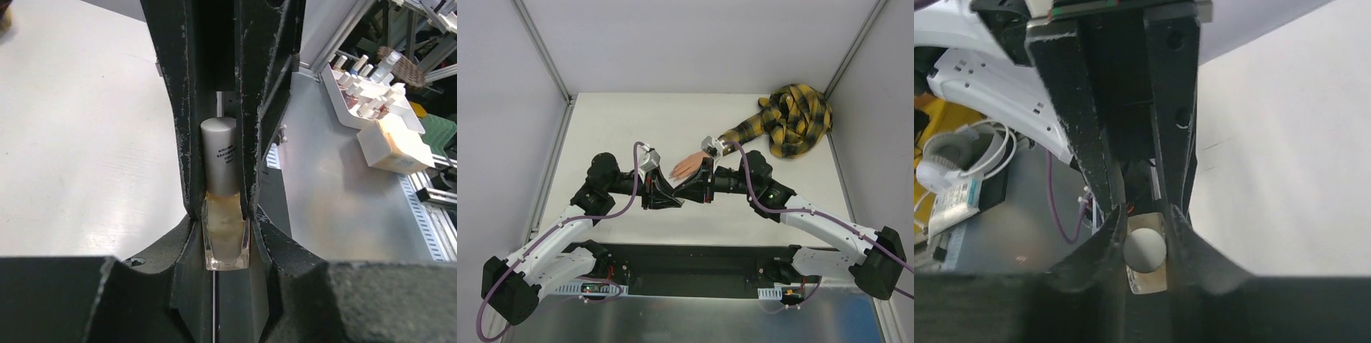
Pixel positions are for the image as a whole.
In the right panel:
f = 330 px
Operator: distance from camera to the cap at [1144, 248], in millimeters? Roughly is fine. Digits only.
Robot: 113
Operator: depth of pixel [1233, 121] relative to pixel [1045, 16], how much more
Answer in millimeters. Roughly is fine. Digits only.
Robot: 391
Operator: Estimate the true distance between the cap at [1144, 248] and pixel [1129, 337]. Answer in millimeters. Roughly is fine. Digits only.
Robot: 351
